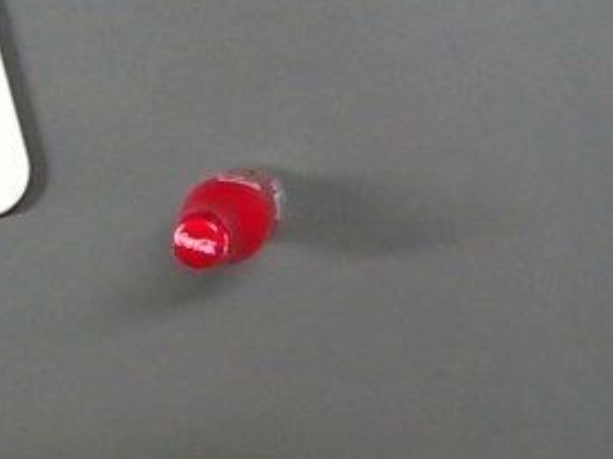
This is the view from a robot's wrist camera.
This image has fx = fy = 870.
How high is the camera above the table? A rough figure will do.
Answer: 60 centimetres.
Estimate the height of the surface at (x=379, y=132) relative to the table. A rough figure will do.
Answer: 0 centimetres.
